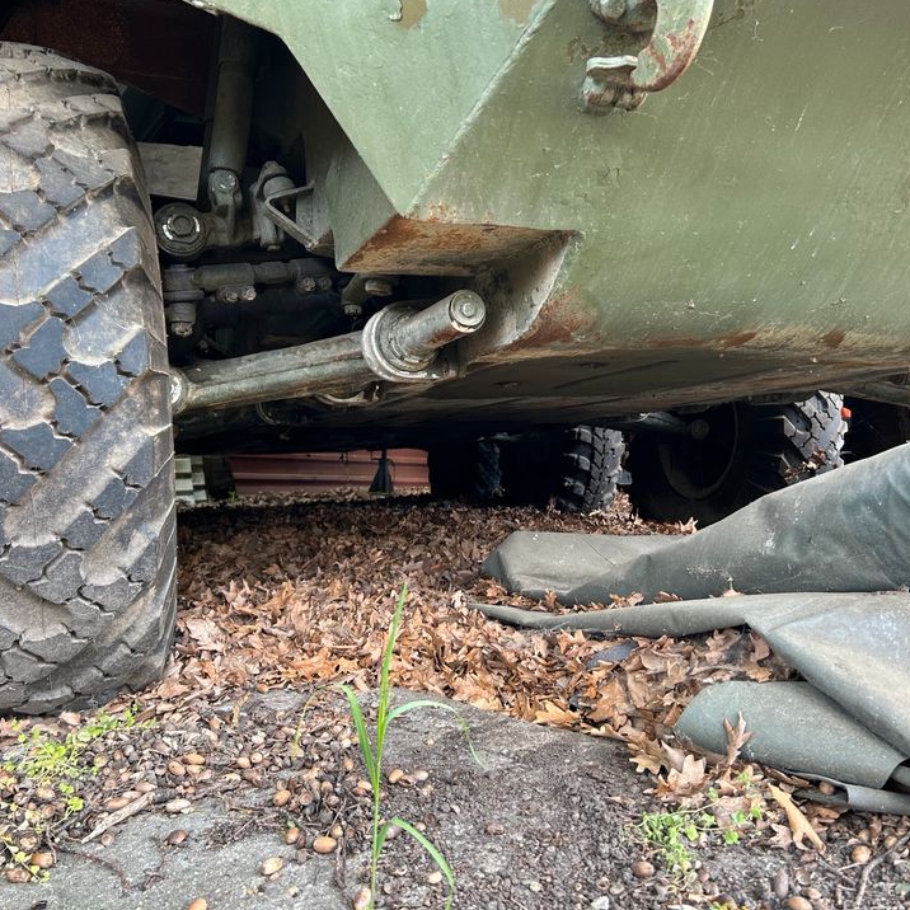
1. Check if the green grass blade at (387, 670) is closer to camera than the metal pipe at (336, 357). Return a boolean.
True
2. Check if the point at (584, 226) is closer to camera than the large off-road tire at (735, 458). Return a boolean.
True
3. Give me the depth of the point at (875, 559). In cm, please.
Approx. 154.1 centimetres.
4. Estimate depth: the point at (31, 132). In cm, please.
Approx. 148.9 centimetres.
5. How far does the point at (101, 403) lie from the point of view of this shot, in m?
Approx. 1.455 metres.
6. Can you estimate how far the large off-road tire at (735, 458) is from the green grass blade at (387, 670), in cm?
Approx. 244.7 centimetres.
